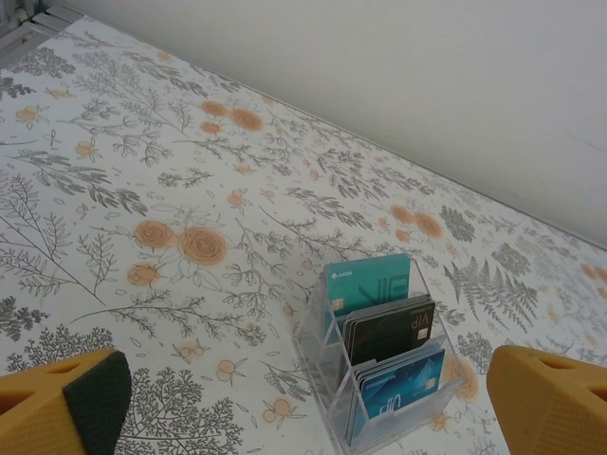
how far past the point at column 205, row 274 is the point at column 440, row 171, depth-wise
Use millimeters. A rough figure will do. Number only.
347
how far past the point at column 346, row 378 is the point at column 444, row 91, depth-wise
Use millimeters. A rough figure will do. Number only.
303
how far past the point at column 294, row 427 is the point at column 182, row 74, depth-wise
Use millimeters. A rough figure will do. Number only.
206
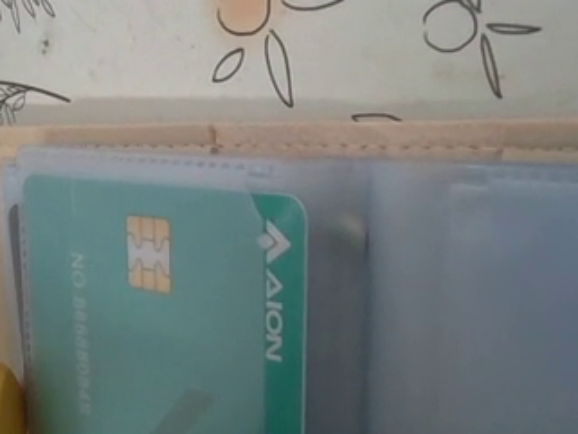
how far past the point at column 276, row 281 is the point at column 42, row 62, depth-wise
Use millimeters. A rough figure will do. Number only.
36
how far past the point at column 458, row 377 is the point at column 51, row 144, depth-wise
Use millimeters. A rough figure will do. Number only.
41
